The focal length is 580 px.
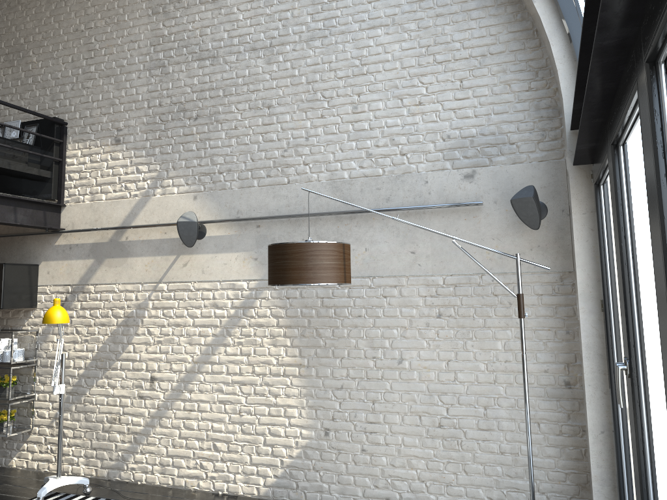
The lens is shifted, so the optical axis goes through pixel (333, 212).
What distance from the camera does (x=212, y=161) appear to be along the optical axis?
5.10m

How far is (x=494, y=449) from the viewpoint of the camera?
4.00 metres

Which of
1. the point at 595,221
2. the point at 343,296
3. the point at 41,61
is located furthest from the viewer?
the point at 41,61

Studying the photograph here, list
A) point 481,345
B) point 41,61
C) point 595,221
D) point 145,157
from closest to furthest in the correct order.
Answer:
1. point 595,221
2. point 481,345
3. point 145,157
4. point 41,61

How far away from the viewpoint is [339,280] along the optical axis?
3665mm

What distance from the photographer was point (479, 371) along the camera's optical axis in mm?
4102

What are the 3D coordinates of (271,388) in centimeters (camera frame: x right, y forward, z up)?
(-50, 464, -142)

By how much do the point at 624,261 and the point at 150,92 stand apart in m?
4.41

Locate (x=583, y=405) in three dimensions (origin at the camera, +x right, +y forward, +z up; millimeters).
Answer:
(1668, 3848, -1287)

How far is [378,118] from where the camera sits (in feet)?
15.1

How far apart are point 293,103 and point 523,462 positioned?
3.24 meters

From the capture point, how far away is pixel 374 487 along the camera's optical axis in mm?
4270

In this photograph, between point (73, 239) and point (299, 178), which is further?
point (73, 239)

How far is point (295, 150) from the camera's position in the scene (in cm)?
482

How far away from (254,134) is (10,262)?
2946 mm

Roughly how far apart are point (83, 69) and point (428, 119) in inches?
140

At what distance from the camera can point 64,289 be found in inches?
217

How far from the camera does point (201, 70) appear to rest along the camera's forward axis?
207 inches

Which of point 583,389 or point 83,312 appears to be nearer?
point 583,389

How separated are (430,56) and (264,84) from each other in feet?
4.75

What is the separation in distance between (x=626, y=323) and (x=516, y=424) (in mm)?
1836

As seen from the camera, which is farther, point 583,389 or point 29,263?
point 29,263

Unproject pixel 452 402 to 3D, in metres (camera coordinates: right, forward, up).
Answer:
(0.85, 4.14, -1.36)
